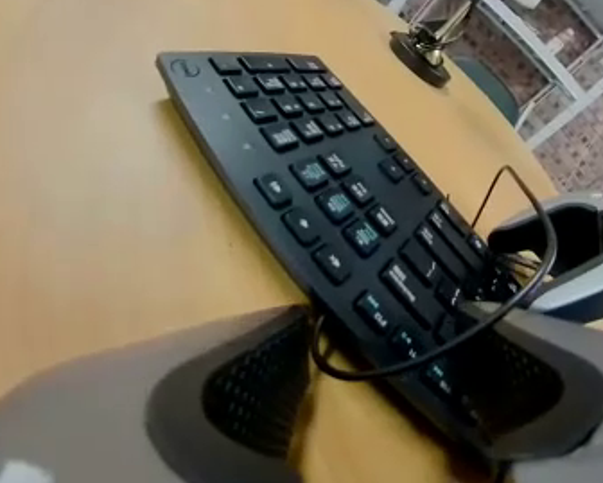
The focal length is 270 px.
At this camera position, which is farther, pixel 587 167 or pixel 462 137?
pixel 587 167

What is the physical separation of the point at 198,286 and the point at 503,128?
70.4cm

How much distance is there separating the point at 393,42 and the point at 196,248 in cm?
45.0

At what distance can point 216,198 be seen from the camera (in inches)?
5.40

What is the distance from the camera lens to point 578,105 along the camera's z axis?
2.259 feet

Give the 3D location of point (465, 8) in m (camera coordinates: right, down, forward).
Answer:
(0.246, -0.368, 0.271)

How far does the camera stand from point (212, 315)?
0.116 m

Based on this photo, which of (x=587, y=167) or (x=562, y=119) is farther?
(x=587, y=167)

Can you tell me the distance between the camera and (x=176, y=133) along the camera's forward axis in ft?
0.465

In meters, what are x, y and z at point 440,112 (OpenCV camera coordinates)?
(0.196, -0.183, 0.323)

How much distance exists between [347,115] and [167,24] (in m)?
0.169

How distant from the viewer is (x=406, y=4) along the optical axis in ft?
4.238

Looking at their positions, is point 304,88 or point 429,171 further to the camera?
point 429,171

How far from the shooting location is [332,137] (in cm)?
16.2

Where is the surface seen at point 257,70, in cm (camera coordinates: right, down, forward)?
(-3.4, -10.8, 15.8)

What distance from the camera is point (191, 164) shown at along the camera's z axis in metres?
0.139

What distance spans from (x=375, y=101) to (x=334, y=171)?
6.28 inches

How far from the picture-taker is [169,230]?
0.123m

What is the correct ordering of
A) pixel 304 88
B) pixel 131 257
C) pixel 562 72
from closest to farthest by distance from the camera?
pixel 131 257
pixel 304 88
pixel 562 72

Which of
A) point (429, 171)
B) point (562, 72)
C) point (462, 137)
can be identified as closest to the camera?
point (429, 171)

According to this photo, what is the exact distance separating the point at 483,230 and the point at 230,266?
0.232m

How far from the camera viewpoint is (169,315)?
0.362 ft

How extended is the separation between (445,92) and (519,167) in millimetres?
217
